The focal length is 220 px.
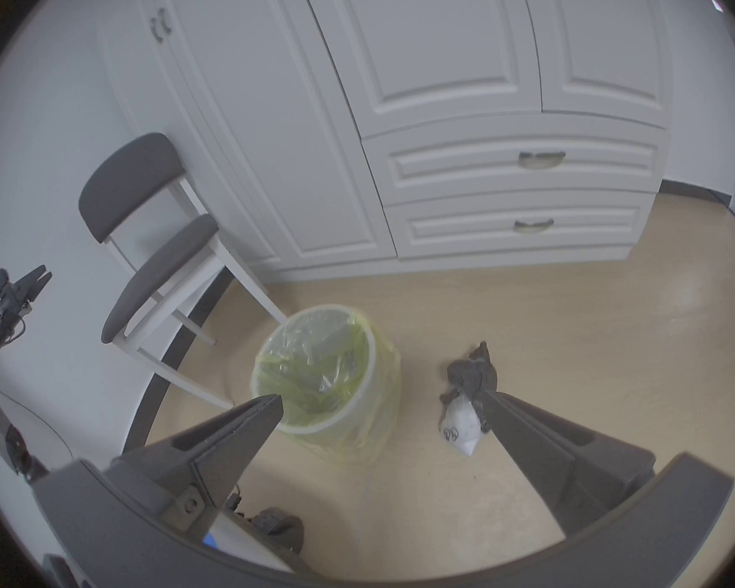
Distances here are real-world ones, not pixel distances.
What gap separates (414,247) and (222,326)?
0.904 m

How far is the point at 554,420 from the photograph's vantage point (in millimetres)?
52

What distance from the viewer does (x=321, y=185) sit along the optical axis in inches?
21.45

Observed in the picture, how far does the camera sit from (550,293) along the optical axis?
502 millimetres

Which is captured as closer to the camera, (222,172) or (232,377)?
(222,172)

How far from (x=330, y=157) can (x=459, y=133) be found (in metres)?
0.303

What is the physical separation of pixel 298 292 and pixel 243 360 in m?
0.337

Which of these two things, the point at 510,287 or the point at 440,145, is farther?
the point at 510,287

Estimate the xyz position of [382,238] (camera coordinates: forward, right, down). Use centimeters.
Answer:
(64.2, 4.4, -16.7)

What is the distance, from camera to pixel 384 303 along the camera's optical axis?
2.261ft

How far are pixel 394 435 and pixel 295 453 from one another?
0.252 meters

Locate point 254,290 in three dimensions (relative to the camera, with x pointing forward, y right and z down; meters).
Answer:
(0.521, -0.286, -0.007)

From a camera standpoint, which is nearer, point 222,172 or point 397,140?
point 397,140

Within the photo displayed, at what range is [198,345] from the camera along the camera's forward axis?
0.874 metres

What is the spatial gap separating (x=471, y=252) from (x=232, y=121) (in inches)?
30.23

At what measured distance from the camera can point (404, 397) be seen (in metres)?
0.483

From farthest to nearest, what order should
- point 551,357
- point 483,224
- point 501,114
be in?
point 483,224 → point 551,357 → point 501,114

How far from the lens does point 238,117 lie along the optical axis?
1.365 feet

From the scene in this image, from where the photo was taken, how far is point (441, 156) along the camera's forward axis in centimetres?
41.8

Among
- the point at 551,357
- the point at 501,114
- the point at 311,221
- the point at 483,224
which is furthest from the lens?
the point at 311,221

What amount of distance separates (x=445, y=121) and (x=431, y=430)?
0.646 meters

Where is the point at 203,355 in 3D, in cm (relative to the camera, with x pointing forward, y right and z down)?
(81.8, -72.3, 27.3)

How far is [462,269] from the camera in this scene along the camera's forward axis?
67.2 cm
